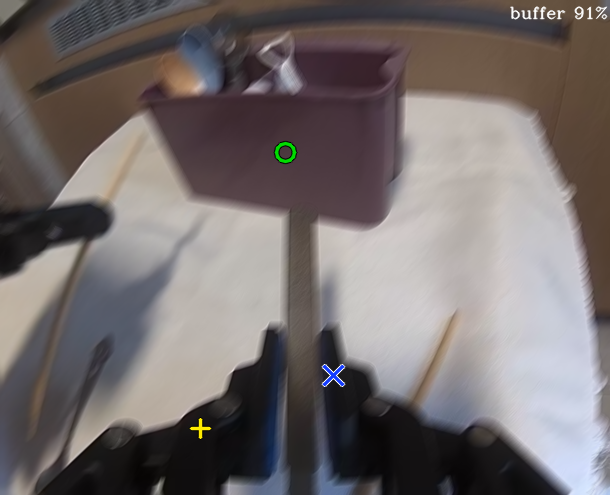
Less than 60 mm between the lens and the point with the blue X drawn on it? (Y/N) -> N
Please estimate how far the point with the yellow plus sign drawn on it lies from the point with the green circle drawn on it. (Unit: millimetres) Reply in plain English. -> Best guess: 174 mm.
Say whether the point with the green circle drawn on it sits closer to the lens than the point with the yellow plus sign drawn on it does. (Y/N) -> N
